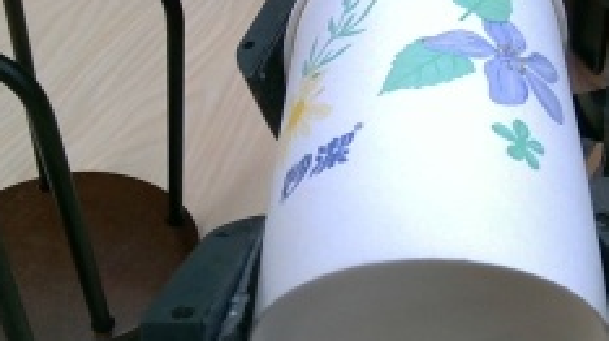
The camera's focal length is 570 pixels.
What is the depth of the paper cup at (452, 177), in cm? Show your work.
Real span ≈ 4.2 cm
Opposite edges: (274, 177), (584, 177)
Span in the image = 584 − 274 = 310 px
Depth = focal length × real span / span in the image = 570 × 4.2 / 310 = 7.7 cm
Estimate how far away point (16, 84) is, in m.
0.14
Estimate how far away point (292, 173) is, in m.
0.08
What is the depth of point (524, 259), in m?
0.06
